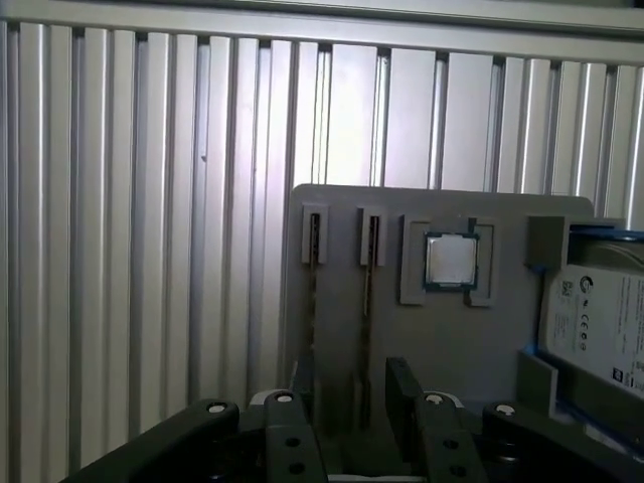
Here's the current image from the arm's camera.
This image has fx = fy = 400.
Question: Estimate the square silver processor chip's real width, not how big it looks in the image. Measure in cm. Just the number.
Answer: 3.3

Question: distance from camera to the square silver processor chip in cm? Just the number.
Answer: 25.4

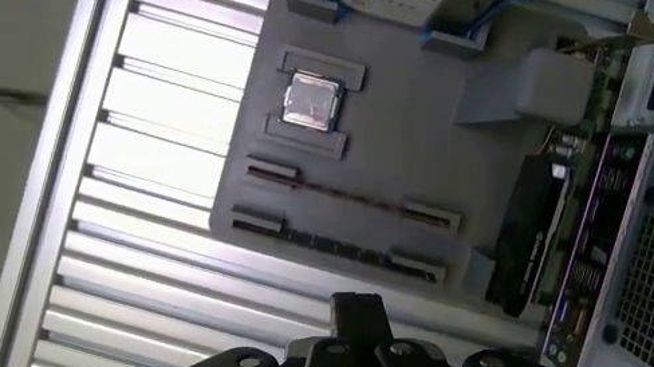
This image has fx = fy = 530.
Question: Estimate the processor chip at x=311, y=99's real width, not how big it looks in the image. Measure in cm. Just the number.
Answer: 3.5

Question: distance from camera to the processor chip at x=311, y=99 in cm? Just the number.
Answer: 34.6

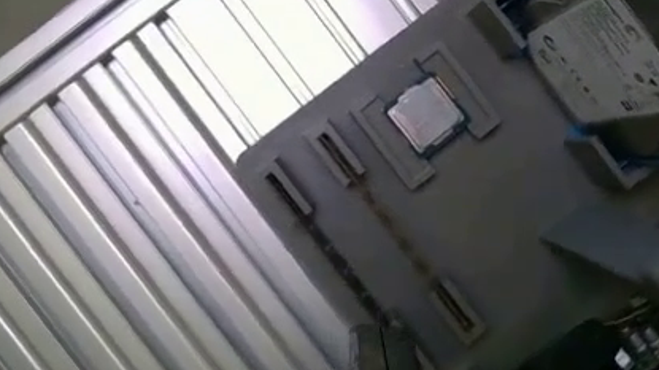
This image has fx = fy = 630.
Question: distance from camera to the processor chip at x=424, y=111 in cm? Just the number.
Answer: 34.8

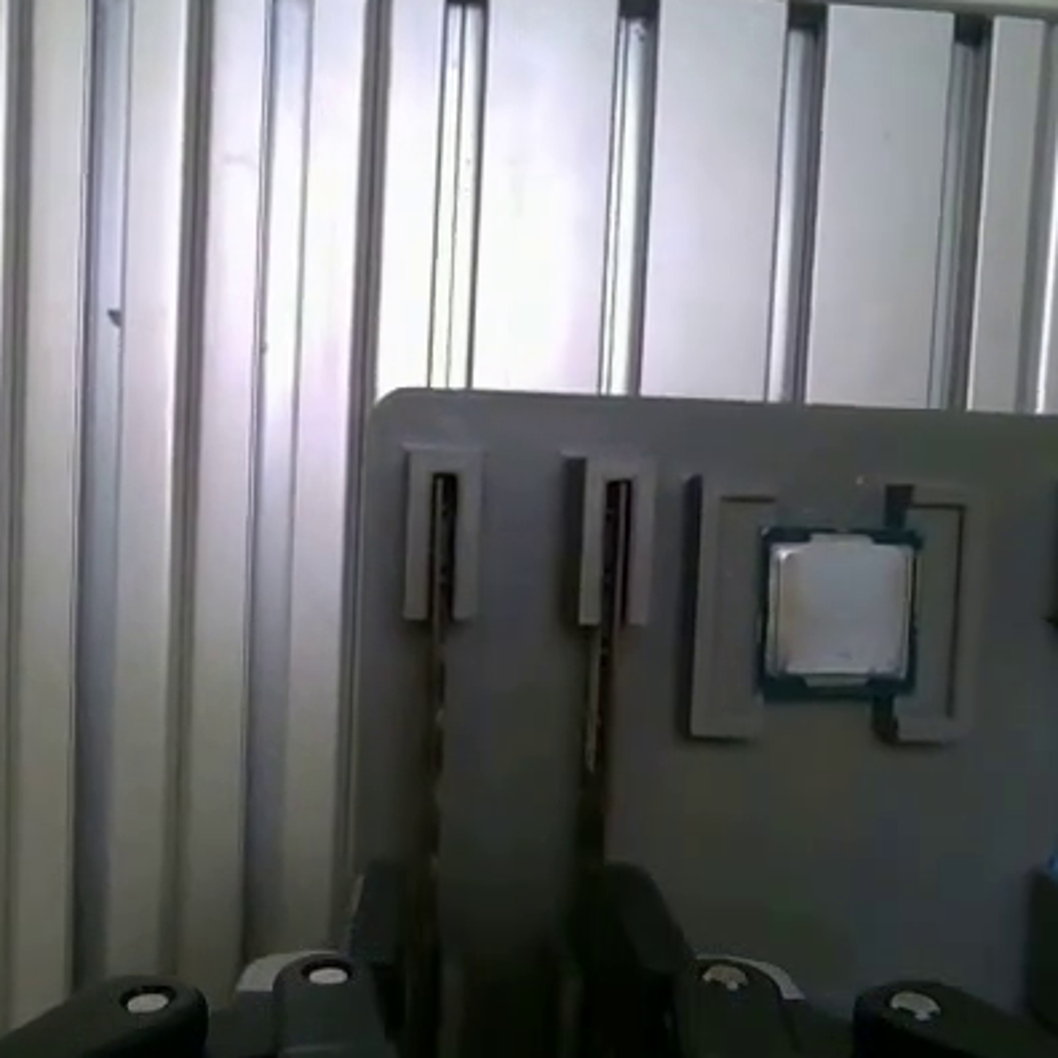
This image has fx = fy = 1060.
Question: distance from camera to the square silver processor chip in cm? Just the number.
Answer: 23.0

